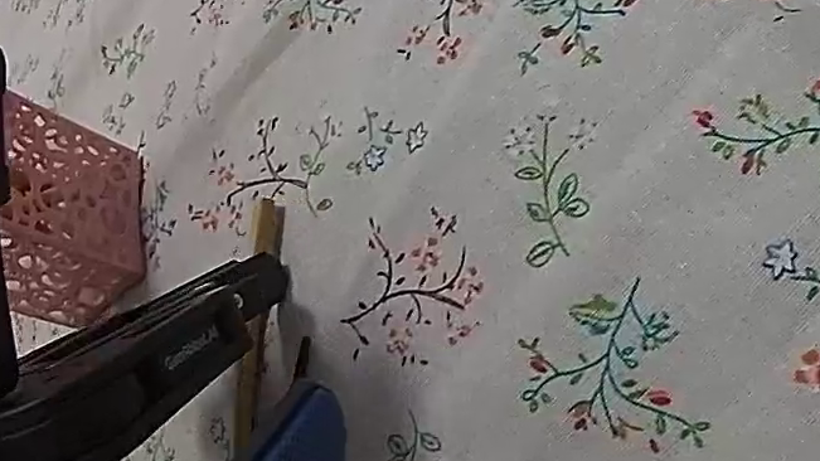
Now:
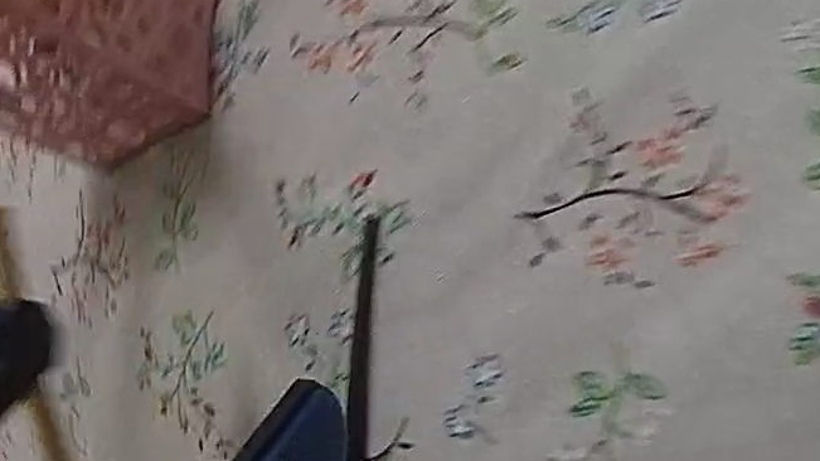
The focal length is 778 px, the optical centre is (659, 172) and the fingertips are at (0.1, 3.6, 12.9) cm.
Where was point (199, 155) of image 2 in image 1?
[140, 307]
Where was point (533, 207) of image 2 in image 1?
[349, 313]
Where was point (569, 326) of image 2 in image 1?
[380, 401]
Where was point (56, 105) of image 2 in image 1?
[30, 284]
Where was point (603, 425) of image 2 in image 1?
out of view
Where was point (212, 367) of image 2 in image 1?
out of view
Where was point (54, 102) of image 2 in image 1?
[29, 282]
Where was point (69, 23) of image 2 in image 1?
[22, 223]
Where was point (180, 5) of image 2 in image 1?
[110, 193]
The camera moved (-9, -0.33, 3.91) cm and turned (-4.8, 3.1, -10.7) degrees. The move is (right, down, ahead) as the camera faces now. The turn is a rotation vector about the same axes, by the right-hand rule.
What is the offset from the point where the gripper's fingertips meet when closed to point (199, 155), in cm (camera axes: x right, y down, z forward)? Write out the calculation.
Same point in image 1: (140, 307)
Lens distortion: too large to triangulate
Depth ≈ 23.6 cm
Right of the camera ≈ -16.0 cm
Down from the camera ≈ -0.6 cm
Offset = (right, down, depth) - fingertips = (-16.0, -0.6, 23.6) - (0.1, 3.6, 12.9) = (-16.1, -4.2, 10.7) cm
Would the fingertips close on that exact spot? no
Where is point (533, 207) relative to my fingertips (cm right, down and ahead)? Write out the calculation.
Same point in image 1: (349, 313)
Lens distortion: too large to triangulate
Depth ≈ 20.0 cm
Right of the camera = (x - centre x) * depth / focal length = (533 - 659) * 20.0 / 778 = -3.2 cm
Down from the camera = (y - centre y) * depth / focal length = (207 - 172) * 20.0 / 778 = 0.9 cm
Offset = (right, down, depth) - fingertips = (-3.2, 0.9, 20.0) - (0.1, 3.6, 12.9) = (-3.3, -2.7, 7.1) cm
Would the fingertips close on that exact spot? no
